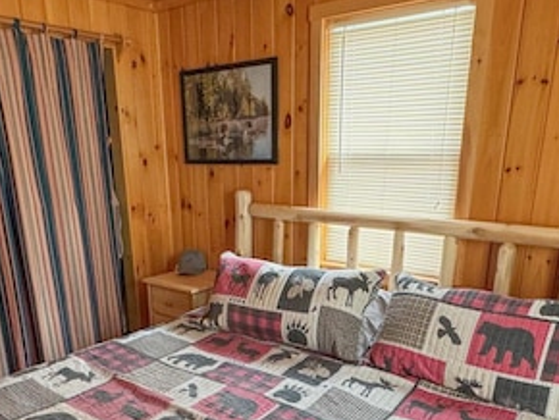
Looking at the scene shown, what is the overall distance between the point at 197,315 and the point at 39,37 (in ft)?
5.00

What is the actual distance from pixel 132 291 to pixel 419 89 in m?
1.93

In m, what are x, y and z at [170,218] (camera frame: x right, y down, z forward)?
(-0.70, 0.09, 3.23)

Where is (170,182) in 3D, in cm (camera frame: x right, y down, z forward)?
(-69, -14, 321)

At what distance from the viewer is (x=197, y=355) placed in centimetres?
198

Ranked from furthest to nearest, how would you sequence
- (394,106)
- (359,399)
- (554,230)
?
(394,106) → (554,230) → (359,399)

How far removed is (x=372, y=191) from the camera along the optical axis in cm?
245

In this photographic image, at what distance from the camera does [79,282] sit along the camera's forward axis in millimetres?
2672

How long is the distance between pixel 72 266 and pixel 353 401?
1.75m

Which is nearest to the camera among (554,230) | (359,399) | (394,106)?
(359,399)

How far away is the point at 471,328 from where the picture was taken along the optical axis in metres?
1.72

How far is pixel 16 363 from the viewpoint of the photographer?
7.89 ft

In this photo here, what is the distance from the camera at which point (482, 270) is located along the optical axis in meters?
2.15

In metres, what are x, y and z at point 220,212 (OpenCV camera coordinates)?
(-0.35, 0.05, 3.00)

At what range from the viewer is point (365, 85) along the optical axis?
246cm

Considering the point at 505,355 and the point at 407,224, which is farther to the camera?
the point at 407,224

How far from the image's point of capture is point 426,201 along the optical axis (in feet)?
7.55

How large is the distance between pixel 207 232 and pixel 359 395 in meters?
1.68

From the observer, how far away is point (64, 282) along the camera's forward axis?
2.60 metres

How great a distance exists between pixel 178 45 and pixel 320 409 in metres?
2.30

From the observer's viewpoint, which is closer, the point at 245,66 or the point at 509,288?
the point at 509,288

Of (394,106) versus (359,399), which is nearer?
(359,399)

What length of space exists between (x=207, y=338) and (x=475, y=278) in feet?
3.94
